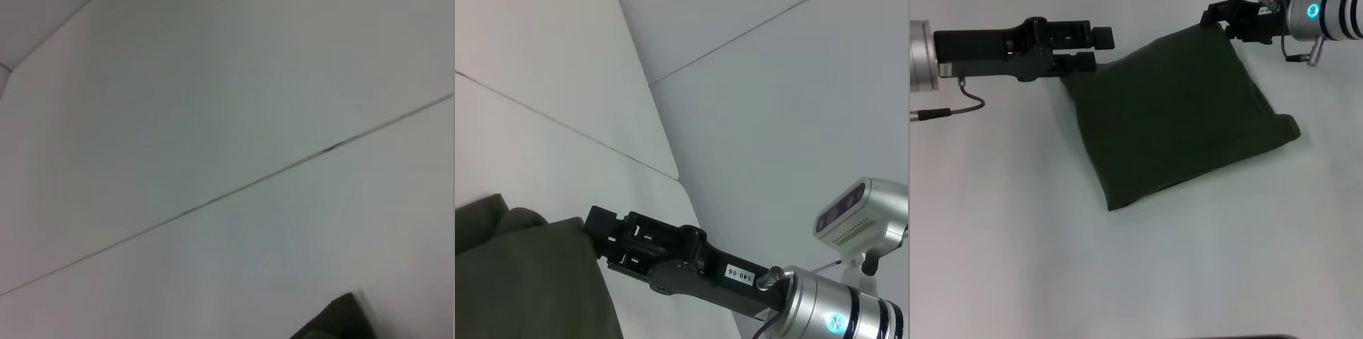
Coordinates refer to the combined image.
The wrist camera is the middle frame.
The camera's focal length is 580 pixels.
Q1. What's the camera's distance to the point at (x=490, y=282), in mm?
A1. 280 mm from the camera.

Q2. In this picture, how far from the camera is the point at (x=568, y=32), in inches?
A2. Estimated at 28.0 in.

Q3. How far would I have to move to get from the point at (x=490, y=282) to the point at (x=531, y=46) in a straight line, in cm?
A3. It's about 37.0 cm.

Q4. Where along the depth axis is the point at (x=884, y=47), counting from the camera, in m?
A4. It's about 0.814 m away.

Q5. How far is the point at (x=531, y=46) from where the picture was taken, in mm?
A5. Roughly 599 mm.

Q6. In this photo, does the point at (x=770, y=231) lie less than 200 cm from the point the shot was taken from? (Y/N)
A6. Y.

